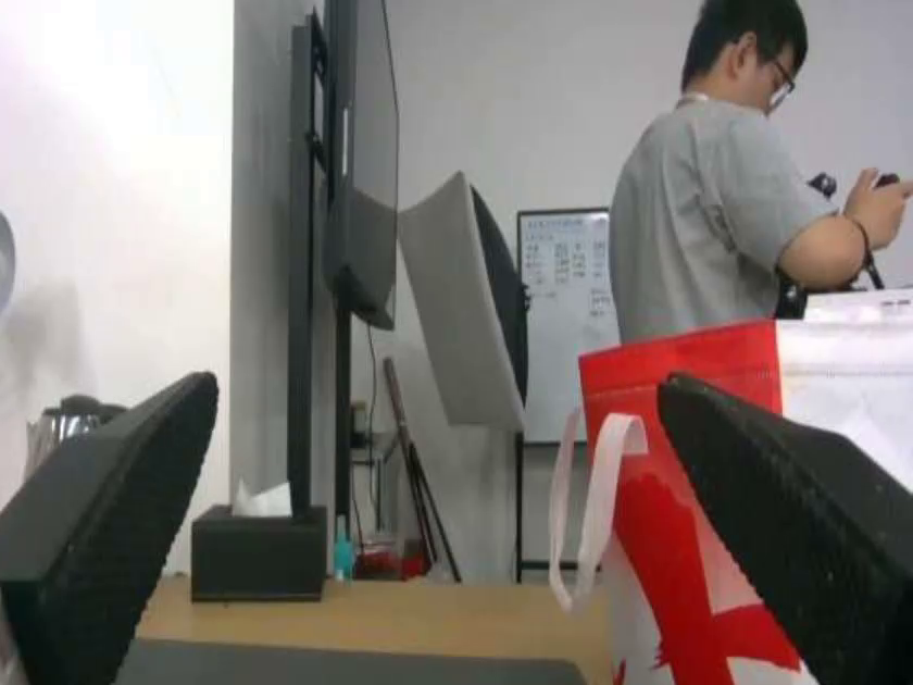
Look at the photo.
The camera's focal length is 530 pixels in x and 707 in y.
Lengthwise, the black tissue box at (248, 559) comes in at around 20.6 centimetres.
